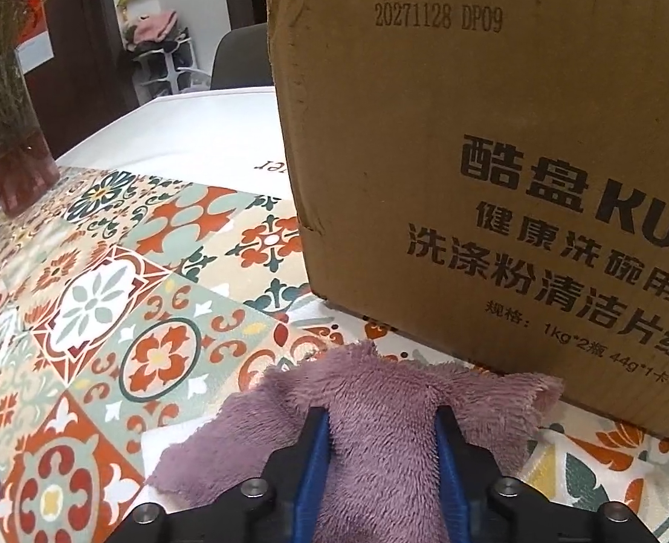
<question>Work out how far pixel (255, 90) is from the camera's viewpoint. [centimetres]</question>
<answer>56.1 cm</answer>
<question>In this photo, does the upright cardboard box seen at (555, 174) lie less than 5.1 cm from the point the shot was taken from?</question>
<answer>No</answer>
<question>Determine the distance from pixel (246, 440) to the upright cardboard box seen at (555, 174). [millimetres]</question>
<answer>120 mm</answer>
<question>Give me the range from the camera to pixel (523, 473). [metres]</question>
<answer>0.108 m</answer>
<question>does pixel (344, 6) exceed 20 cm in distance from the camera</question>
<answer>No</answer>
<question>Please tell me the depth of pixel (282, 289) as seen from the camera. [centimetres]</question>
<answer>19.6 cm</answer>
